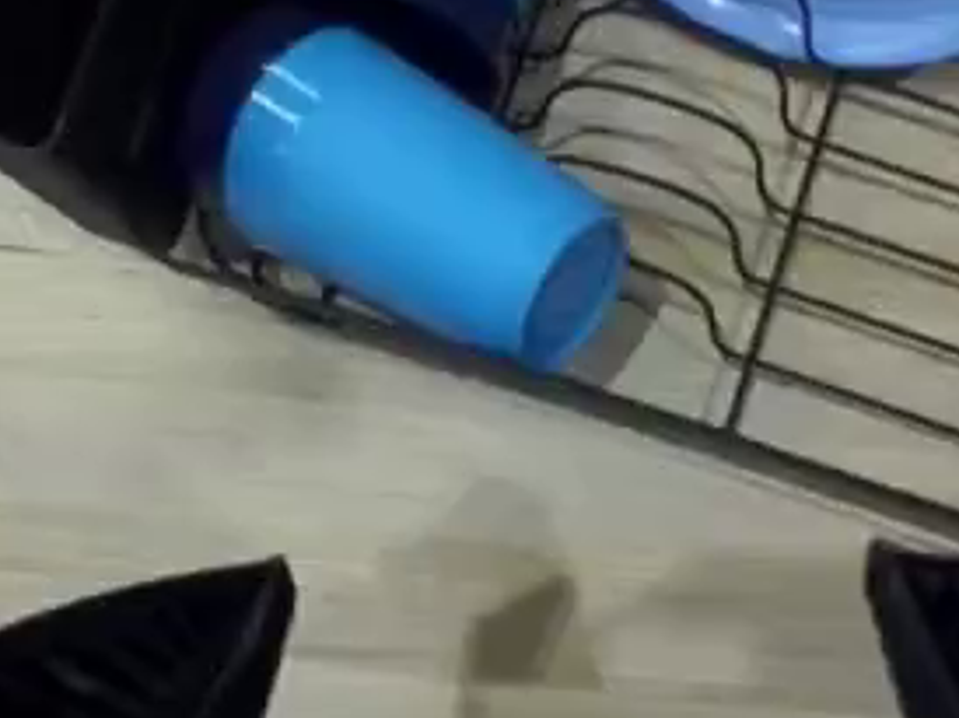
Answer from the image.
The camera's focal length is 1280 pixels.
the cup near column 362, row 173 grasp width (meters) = 0.064
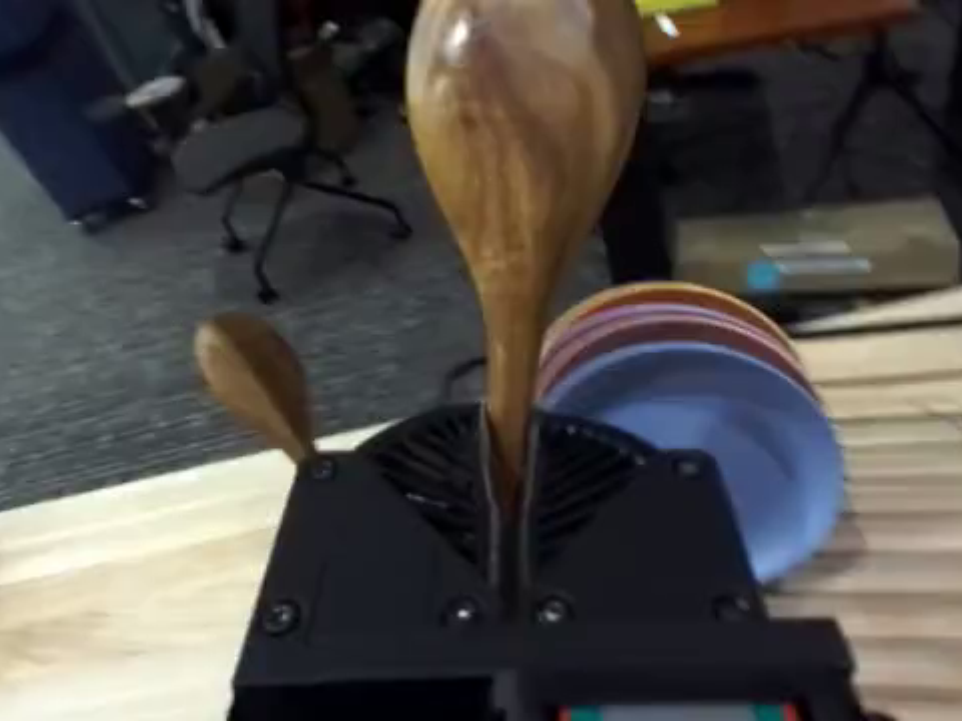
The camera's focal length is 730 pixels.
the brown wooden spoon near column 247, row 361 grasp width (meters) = 0.050
